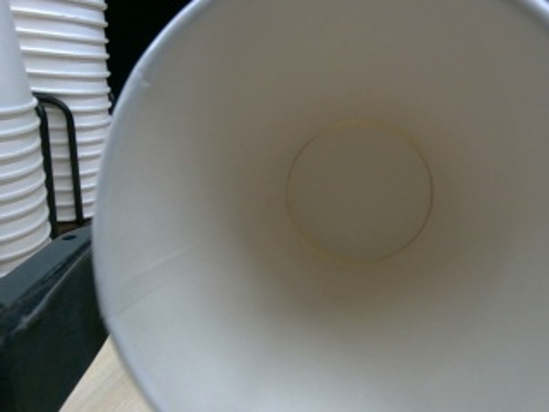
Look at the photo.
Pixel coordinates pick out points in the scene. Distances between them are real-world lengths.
What's the as-the-crow-flies distance from the spot at pixel (x=28, y=162) to the spot at pixel (x=2, y=18)? Roughly is fine.
=> 90 millimeters
Which is the more distant of the spot at pixel (x=2, y=18) and the spot at pixel (x=42, y=199)?
=> That's the spot at pixel (x=42, y=199).
quick check: the spot at pixel (x=48, y=175) or the spot at pixel (x=100, y=385) closer to cam?
=> The nearer one is the spot at pixel (x=100, y=385).
depth from camera for the spot at pixel (x=28, y=162)
Roughly is fine.
=> 254 millimeters, roughly.
Please report the distance between the lens and the spot at pixel (x=21, y=21). Roughly is fine.
=> Its depth is about 263 millimeters.
What is the distance between the spot at pixel (x=42, y=199) and the spot at pixel (x=48, y=175), measured point to point? Roughly is fine.
=> 23 millimeters
What's the distance from my viewpoint to the spot at pixel (x=47, y=103)? Roughly is fine.
=> 286 millimeters or so.
What's the as-the-crow-flies distance from the spot at pixel (x=47, y=103) to the spot at pixel (x=100, y=385)? Roughly is fine.
=> Around 212 millimeters, point to point.
